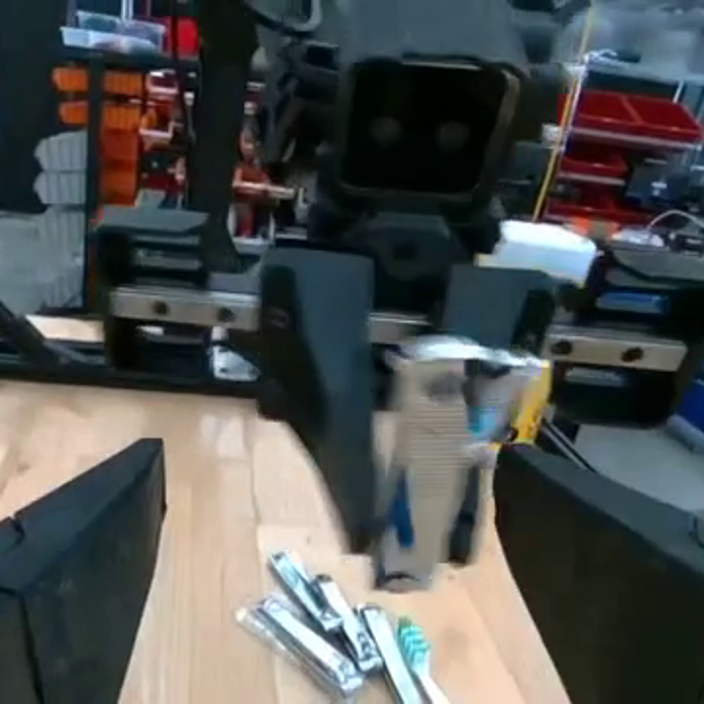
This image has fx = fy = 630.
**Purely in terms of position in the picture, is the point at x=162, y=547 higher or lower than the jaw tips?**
lower

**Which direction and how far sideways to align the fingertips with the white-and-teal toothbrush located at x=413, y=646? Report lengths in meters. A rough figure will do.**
right: 0.08 meters

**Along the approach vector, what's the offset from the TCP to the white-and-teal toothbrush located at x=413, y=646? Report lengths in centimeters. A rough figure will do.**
around 19 centimeters

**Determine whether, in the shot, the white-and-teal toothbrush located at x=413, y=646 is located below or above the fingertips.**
below

